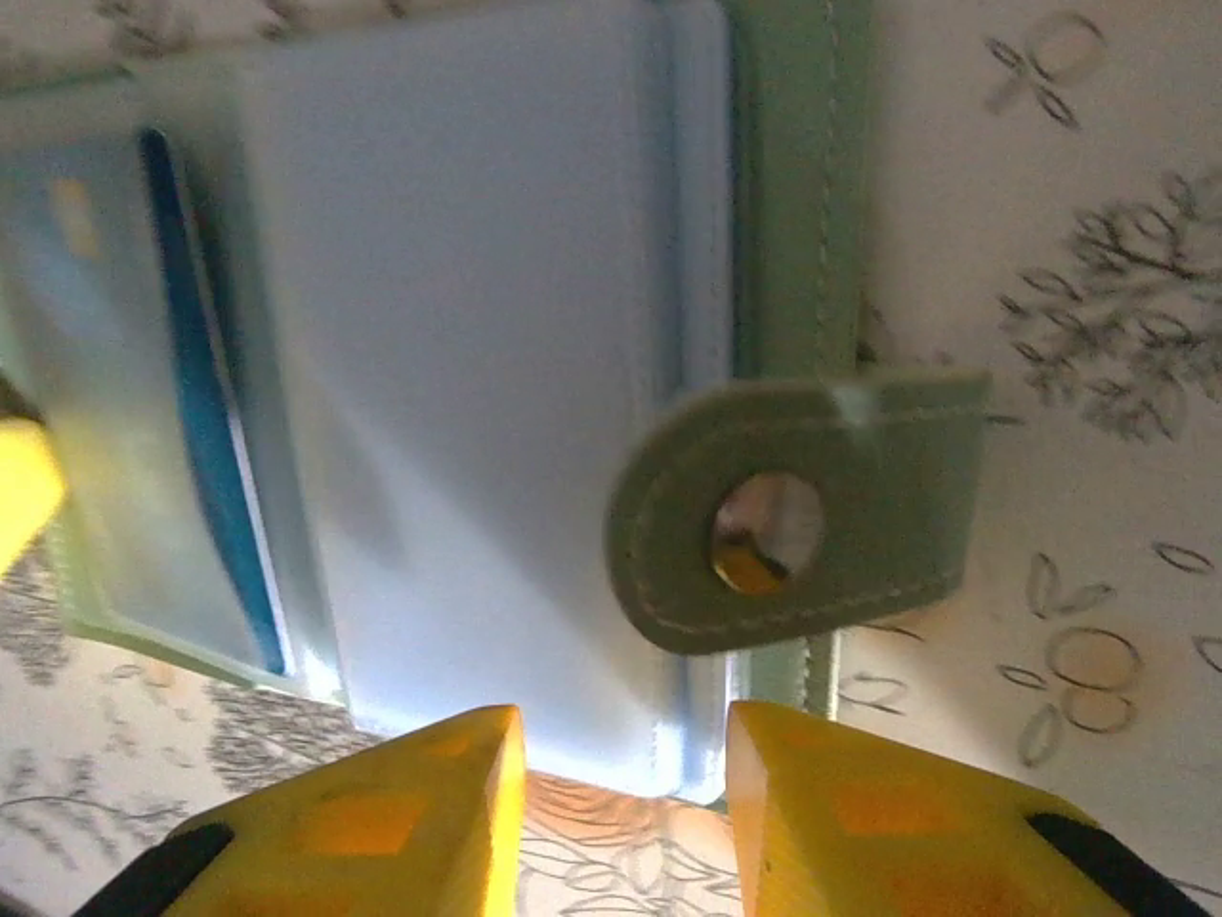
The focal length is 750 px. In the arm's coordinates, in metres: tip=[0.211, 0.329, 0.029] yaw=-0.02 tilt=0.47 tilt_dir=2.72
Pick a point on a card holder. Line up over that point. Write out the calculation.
Card holder: at (791, 193)
Going straight down, the gripper lands at: (652, 704)
Offset right in the image ≈ 0.017 m
Offset up in the image ≈ 0.064 m
Image right, in the arm's axes = (cos(yaw), sin(yaw)) = (cos(-0.02), sin(-0.02)) = (1.000, -0.020)
Image up, in the arm's axes = (-sin(yaw), cos(yaw)) = (0.020, 1.000)
Move = offset right · image right + offset up · image up = 0.017 · (1.000, -0.020) + 0.064 · (0.020, 1.000) = (0.018, 0.064) m
Goal = tip + move = (0.211, 0.329) + (0.018, 0.064) = (0.229, 0.393) m
Length of the move = √(0.018² + 0.064²) = 0.066 m
Lined up to begin with (within 0.02 m)? 0.066 ≥ 0.02, so no
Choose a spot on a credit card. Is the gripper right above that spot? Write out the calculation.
Credit card: at (201, 383)
Going straight down, the gripper lands at: (652, 704)
Offset right in the image ≈ -0.074 m
Offset up in the image ≈ 0.041 m
Image right, in the arm's axes = (cos(yaw), sin(yaw)) = (cos(-0.02), sin(-0.02)) = (1.000, -0.020)
Image up, in the arm's axes = (-sin(yaw), cos(yaw)) = (0.020, 1.000)
Move = offset right · image right + offset up · image up = -0.074 · (1.000, -0.020) + 0.041 · (0.020, 1.000) = (-0.073, 0.042) m
Goal = tip + move = (0.211, 0.329) + (-0.073, 0.042) = (0.138, 0.371) m
Length of the move = √((-0.073)² + 0.042²) = 0.084 m
Lined up (within 0.02 m)? 0.084 ≥ 0.02, so no
